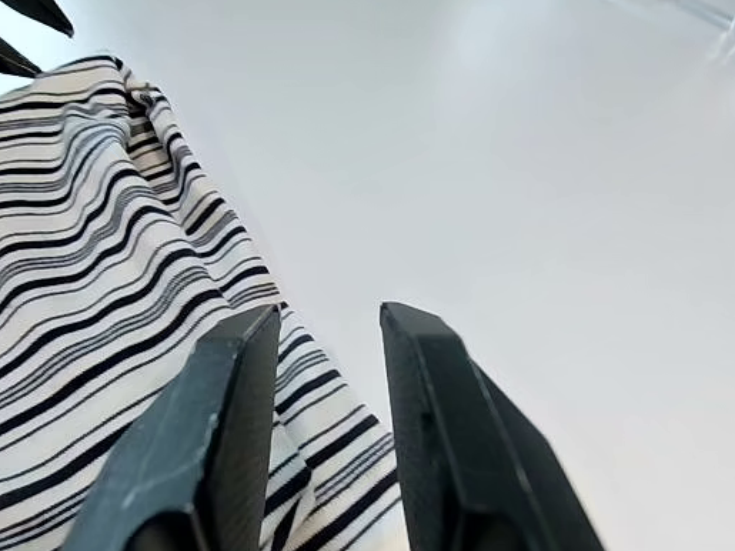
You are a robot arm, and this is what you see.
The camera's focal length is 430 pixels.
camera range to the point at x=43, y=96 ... 204 mm
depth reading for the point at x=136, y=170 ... 187 mm
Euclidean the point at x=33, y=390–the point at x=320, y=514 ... 97 mm
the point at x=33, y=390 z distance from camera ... 128 mm
